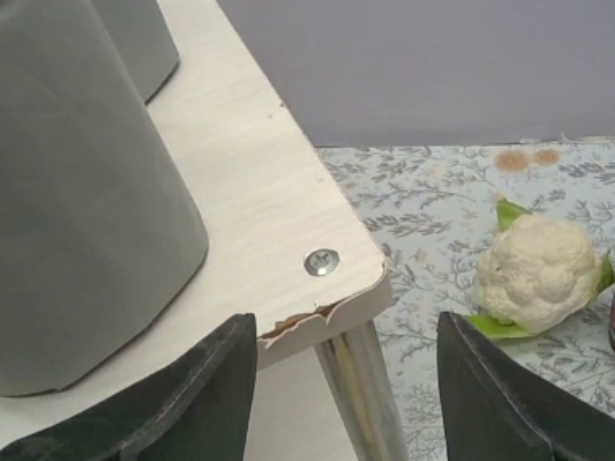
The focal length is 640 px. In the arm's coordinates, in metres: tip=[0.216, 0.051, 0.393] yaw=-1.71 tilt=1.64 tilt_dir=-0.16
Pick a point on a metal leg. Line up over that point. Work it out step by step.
Metal leg: pixel (352, 356)
Spot straight below the gripper: (370, 405)
Gap right in the picture ≈ -0.013 m
Gap up in the picture ≈ 0.044 m
Picture right, in the arm's axes = (cos(yaw), sin(yaw)) = (cos(-1.71), sin(-1.71)) = (-0.139, -0.990)
Picture up, in the arm's axes = (-sin(yaw), cos(yaw)) = (0.990, -0.139)
Move = gap right * picture right + gap up * picture up = -0.013 * (-0.139, -0.990) + 0.044 * (0.990, -0.139) = (0.045, 0.007) m
New position = tip + move = (0.216, 0.051) + (0.045, 0.007) = (0.261, 0.058) m
Length of the move = sqrt(0.045^2 + 0.007^2) = 0.046 m
Lined up before the move (within 0.02 m)? 0.046 >= 0.02, so no
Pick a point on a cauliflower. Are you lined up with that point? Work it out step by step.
Cauliflower: pixel (542, 271)
Spot straight below the gripper: (370, 405)
Gap right in the picture ≈ 0.106 m
Gap up in the picture ≈ 0.267 m
Picture right, in the arm's axes = (cos(yaw), sin(yaw)) = (cos(-1.71), sin(-1.71)) = (-0.139, -0.990)
Picture up, in the arm's axes = (-sin(yaw), cos(yaw)) = (0.990, -0.139)
Move = gap right * picture right + gap up * picture up = 0.106 * (-0.139, -0.990) + 0.267 * (0.990, -0.139) = (0.250, -0.142) m
New position = tip + move = (0.216, 0.051) + (0.250, -0.142) = (0.466, -0.091) m
Length of the move = sqrt(0.250^2 + (-0.142)^2) = 0.288 m
Lined up (within 0.02 m)? 0.288 >= 0.02, so no
